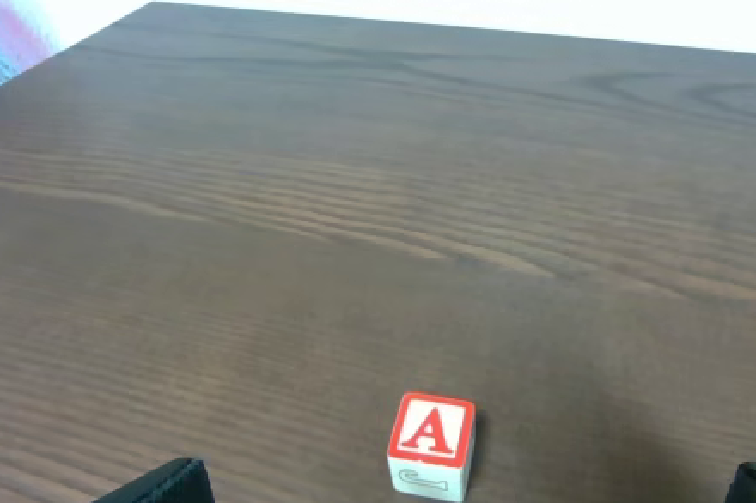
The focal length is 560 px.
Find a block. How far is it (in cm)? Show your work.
Location: (430, 454)
Opposite edges: (422, 497), (439, 397)
Size in pixels = sqrt((439 - 422)^2 + (497 - 397)^2) = 101 px
Actual size: about 4.1 cm
Depth = focal length * actual size / size in pixels = 560 * 4.1 / 101 = 22.7 cm
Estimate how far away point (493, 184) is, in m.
0.382
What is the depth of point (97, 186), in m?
0.388
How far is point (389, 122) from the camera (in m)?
0.440
